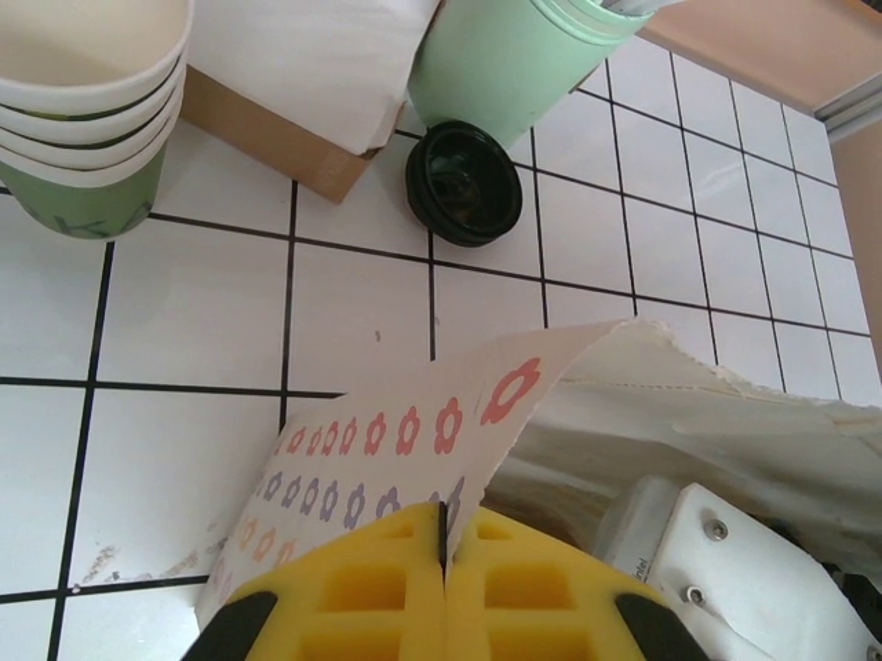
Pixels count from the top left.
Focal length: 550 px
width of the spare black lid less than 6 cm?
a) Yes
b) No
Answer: b)
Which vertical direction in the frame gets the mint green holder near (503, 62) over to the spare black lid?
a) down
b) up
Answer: a)
